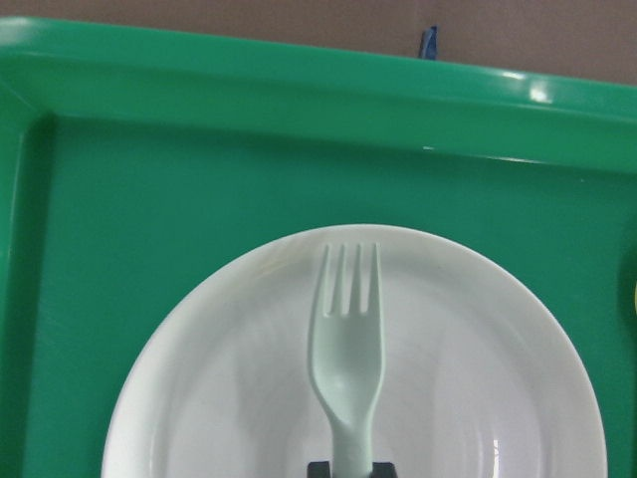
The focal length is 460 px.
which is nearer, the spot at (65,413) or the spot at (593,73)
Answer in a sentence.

I'd say the spot at (65,413).

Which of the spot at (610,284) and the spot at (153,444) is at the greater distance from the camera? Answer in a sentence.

It's the spot at (610,284).

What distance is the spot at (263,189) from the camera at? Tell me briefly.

Roughly 18.9 cm.

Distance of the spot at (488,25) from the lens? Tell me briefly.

About 20.3 cm from the camera.

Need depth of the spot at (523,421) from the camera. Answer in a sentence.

The spot at (523,421) sits about 18.6 cm away.

